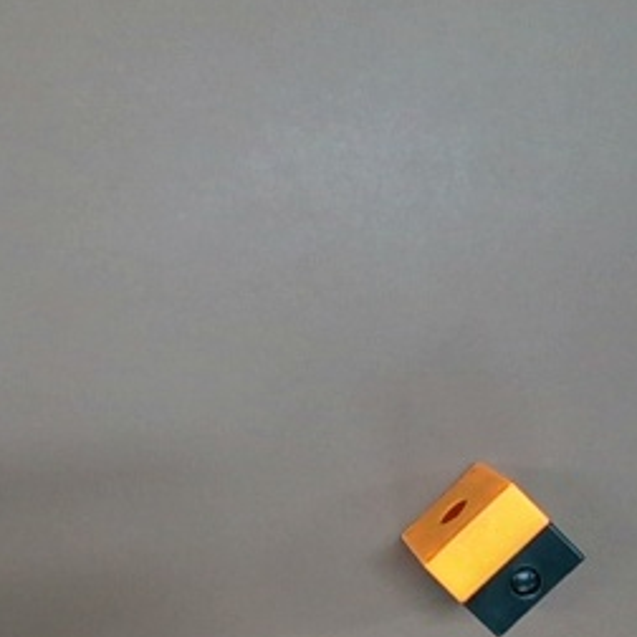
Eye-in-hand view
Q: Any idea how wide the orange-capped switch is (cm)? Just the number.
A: 8.8
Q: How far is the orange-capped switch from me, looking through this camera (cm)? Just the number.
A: 57.5
